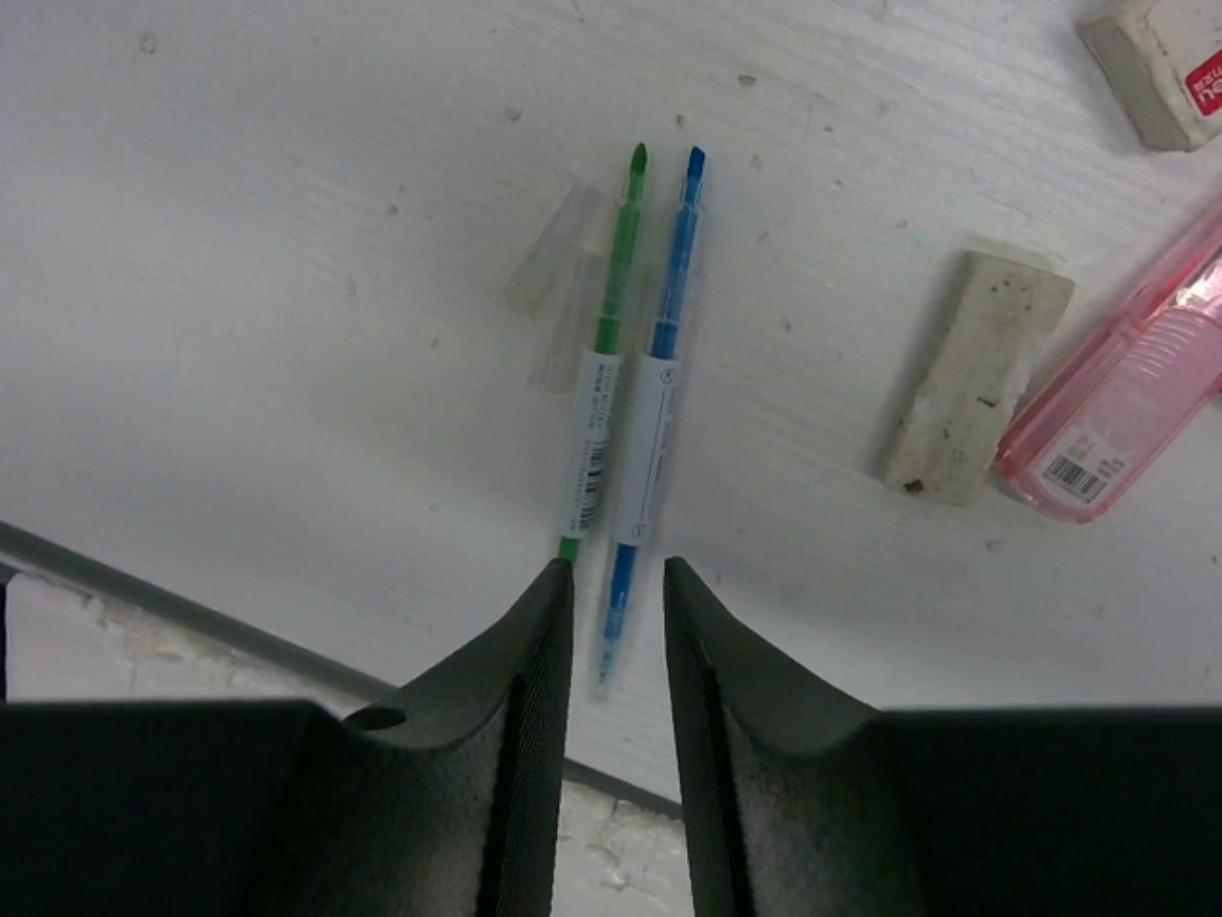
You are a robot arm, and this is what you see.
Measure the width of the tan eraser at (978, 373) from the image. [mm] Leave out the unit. 20
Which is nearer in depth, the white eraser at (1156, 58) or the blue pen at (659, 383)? white eraser
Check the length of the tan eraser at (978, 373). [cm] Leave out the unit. 5.3
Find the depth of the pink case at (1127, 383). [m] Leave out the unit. 0.155
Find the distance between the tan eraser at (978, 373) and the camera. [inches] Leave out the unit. 6.2
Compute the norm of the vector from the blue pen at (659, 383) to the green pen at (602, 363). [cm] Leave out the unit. 1.4
